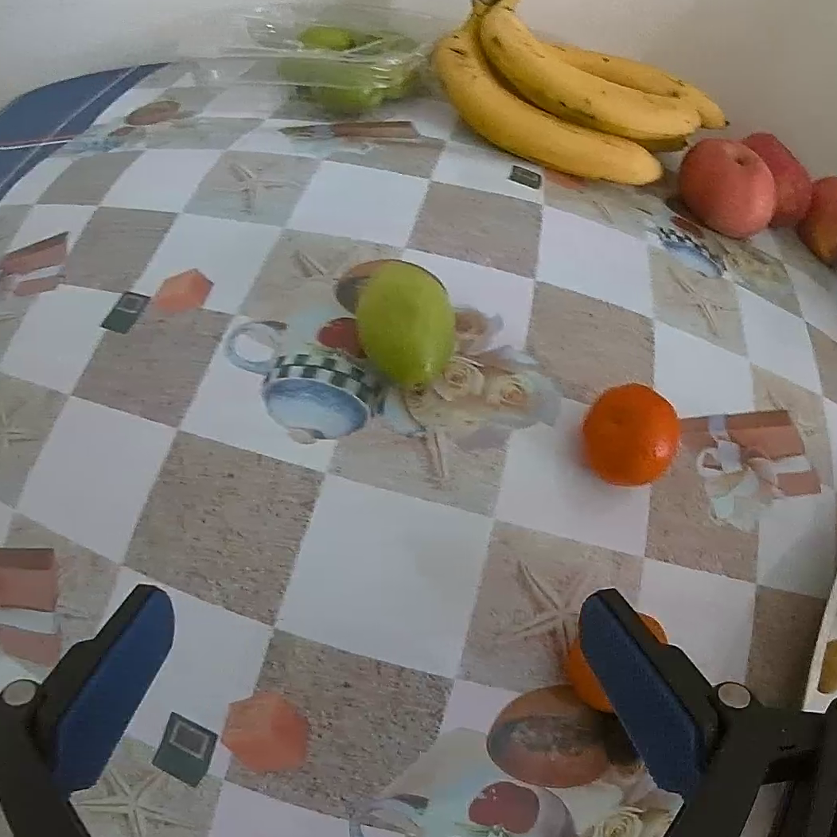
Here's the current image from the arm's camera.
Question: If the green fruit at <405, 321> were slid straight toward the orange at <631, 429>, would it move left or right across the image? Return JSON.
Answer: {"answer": "right"}

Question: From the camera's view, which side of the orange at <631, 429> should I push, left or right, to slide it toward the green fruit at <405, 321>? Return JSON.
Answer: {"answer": "right"}

